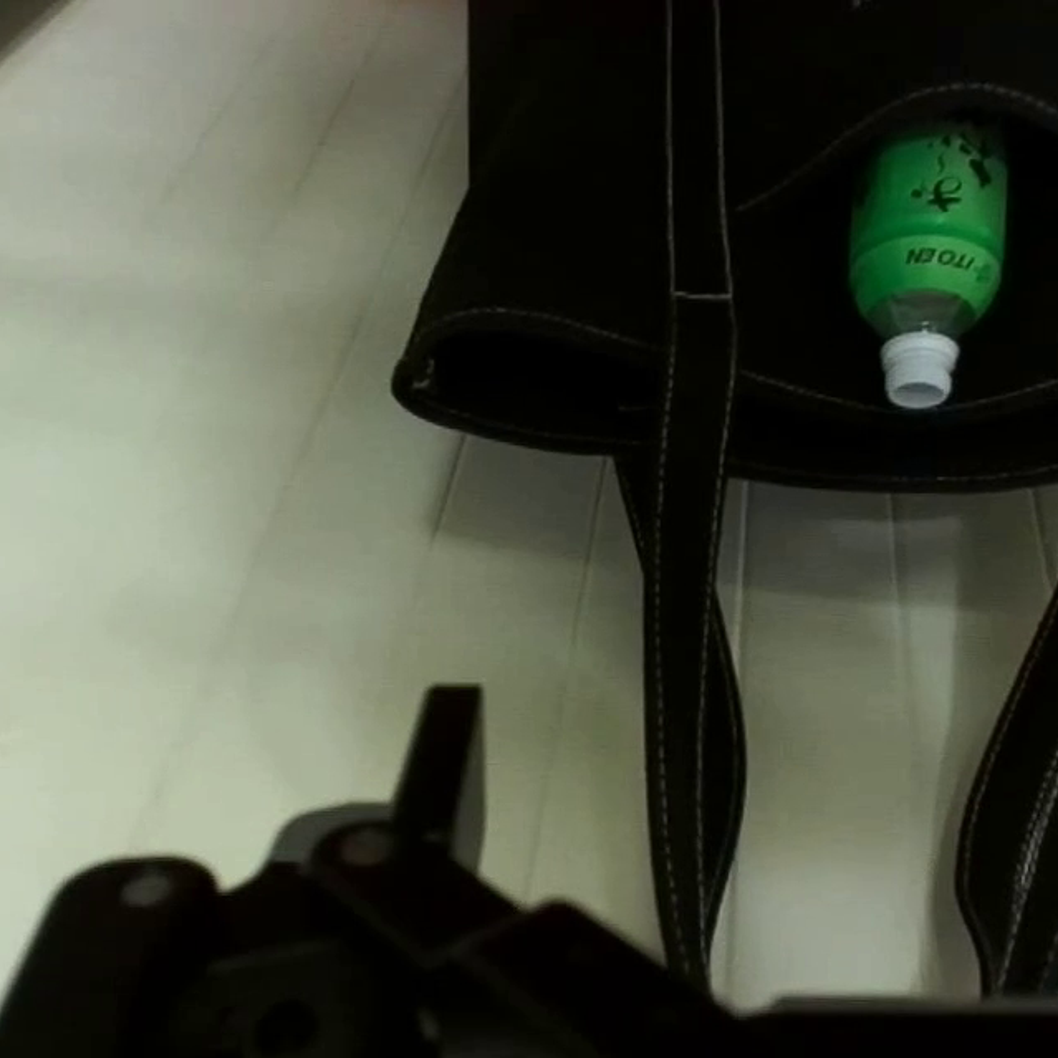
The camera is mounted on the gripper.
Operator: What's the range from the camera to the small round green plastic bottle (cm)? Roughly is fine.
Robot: 50 cm.
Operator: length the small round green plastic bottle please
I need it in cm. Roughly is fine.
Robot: 12 cm.
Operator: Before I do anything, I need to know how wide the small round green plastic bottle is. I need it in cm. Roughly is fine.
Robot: 6 cm.
